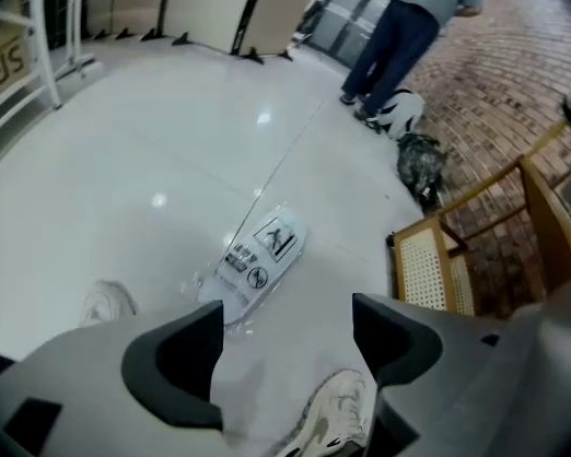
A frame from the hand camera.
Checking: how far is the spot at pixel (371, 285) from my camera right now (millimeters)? 405 millimeters
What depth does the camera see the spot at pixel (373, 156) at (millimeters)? 717 millimeters
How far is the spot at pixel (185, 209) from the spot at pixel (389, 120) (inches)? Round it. 54 inches
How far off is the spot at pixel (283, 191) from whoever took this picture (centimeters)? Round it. 41 centimeters
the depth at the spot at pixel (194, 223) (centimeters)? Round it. 30 centimeters
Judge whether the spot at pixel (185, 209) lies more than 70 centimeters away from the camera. no
